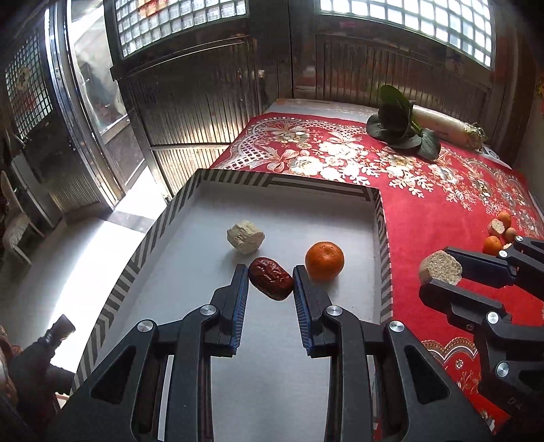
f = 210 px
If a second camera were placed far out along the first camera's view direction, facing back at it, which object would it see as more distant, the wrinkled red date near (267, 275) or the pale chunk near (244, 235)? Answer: The wrinkled red date
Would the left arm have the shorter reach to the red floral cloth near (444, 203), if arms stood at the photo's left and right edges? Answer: No
